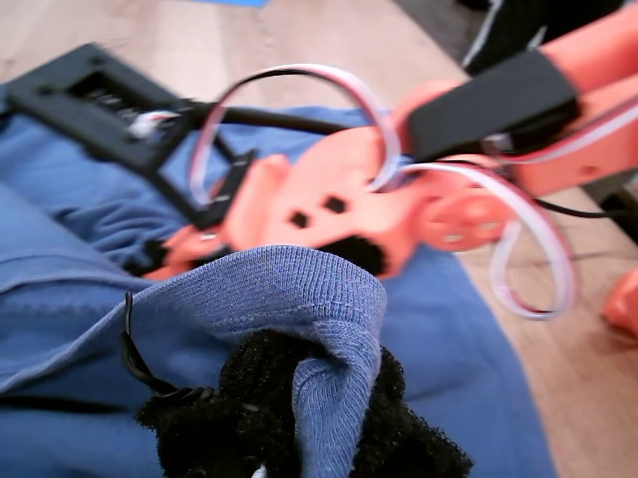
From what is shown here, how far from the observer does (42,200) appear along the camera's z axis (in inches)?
9.46

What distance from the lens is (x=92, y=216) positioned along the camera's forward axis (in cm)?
23.4

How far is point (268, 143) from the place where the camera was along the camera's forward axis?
334 mm
